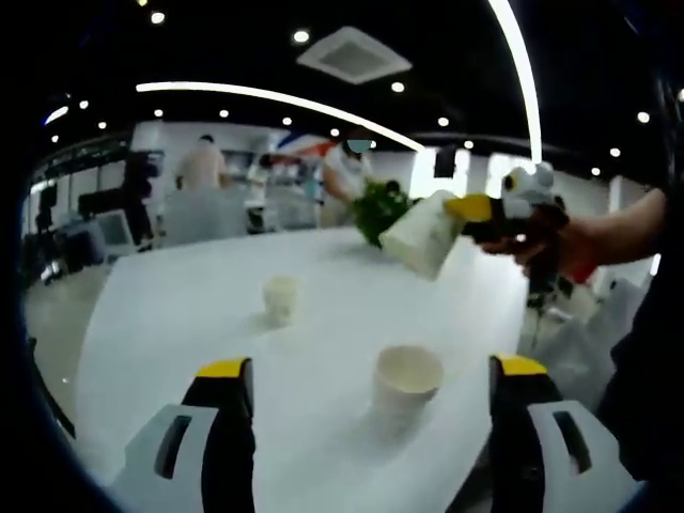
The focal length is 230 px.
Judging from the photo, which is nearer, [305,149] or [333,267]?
[333,267]

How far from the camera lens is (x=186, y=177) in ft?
5.514

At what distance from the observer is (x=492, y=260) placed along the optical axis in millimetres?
1208

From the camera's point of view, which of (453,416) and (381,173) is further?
(381,173)

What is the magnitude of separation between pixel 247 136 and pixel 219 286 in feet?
17.045

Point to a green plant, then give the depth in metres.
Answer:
[376,208], 0.812 metres

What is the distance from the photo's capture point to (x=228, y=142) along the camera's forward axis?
3837 millimetres

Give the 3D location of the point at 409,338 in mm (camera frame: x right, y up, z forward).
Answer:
(90, -153, 441)

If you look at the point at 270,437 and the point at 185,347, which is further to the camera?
the point at 185,347

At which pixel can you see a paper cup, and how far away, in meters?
(406, 379), 0.199 meters

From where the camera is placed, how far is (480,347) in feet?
1.360

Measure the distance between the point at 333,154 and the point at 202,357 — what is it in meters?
1.632

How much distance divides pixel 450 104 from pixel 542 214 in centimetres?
434.2

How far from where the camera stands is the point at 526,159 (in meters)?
3.950

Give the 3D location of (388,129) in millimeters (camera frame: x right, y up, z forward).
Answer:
(531, 3093, 4632)

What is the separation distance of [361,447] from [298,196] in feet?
9.554

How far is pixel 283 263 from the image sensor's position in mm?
765

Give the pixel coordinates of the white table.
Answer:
(160, 321)

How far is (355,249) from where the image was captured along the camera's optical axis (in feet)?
3.424

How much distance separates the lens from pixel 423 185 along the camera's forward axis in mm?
5825
